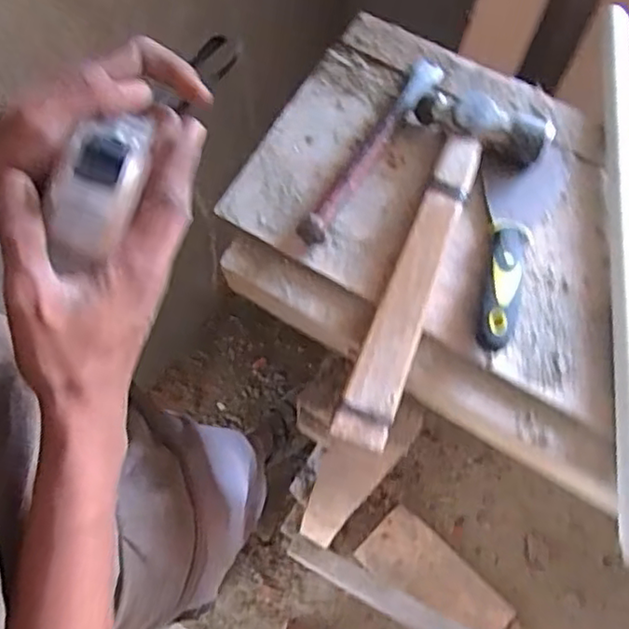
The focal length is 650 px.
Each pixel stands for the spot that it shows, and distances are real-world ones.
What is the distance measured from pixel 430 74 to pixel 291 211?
18.3 cm

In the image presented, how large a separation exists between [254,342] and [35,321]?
1222mm

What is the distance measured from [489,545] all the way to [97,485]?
1.212m

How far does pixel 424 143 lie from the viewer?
557mm

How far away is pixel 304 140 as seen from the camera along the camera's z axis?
554 millimetres

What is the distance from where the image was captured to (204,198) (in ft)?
4.019

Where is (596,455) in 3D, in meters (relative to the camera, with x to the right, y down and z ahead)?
(0.199, 0.099, 0.456)

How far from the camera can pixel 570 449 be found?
1.516 feet

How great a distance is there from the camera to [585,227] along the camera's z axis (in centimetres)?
52.2

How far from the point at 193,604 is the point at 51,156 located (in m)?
0.431

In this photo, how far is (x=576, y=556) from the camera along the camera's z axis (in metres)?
1.369

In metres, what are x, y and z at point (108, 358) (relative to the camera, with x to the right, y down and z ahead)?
(-0.109, 0.023, 0.344)

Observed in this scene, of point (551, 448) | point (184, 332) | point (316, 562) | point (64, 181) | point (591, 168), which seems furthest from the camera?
point (184, 332)

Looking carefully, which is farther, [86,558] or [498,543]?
[498,543]

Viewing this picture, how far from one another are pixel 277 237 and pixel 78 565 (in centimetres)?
28.0

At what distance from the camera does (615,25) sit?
1.877ft

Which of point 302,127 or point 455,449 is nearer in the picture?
point 302,127

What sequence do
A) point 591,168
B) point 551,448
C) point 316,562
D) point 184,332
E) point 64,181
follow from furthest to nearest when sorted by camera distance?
point 184,332 → point 316,562 → point 591,168 → point 551,448 → point 64,181

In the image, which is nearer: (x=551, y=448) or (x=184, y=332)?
(x=551, y=448)

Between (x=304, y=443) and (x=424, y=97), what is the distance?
973 mm

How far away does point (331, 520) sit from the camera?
905mm

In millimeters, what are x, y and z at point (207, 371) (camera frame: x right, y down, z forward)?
(-251, 133, 1523)

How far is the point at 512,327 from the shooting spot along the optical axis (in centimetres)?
47.8
